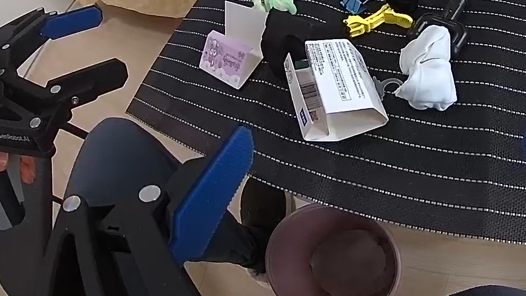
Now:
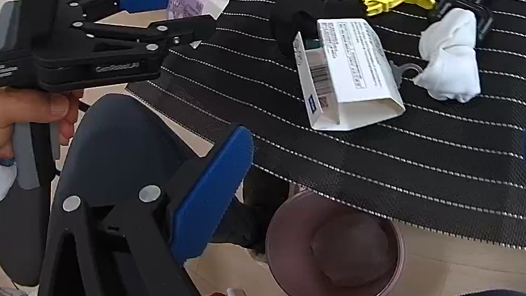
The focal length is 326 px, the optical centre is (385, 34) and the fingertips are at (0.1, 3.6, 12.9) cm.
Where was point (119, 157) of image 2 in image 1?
[122, 176]
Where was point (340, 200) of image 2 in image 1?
[333, 205]
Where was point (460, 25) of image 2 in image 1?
[435, 40]
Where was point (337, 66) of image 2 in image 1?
[324, 82]
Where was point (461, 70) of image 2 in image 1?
[438, 81]
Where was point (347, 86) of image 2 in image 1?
[333, 99]
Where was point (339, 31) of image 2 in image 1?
[324, 51]
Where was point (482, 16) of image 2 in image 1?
[456, 31]
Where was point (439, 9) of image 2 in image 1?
[416, 27]
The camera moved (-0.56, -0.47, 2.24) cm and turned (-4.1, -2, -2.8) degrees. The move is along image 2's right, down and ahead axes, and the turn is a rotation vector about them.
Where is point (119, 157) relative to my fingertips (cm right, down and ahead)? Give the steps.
In image 1: (122, 176)
Lens distortion: too large to triangulate
Depth ≈ 20.8 cm
Right of the camera ≈ -24.4 cm
Down from the camera ≈ 11.4 cm
Offset = (right, down, depth) - fingertips = (-24.4, 11.4, 20.8) - (0.1, 3.6, 12.9) = (-24.5, 7.8, 7.9) cm
Between the fingers? no
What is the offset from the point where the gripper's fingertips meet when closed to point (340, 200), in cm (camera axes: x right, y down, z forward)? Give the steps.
In image 1: (333, 205)
Lens distortion: too large to triangulate
Depth ≈ 19.2 cm
Right of the camera ≈ -2.9 cm
Down from the camera ≈ 10.9 cm
Offset = (right, down, depth) - fingertips = (-2.9, 10.9, 19.2) - (0.1, 3.6, 12.9) = (-3.0, 7.3, 6.3) cm
Between the fingers? no
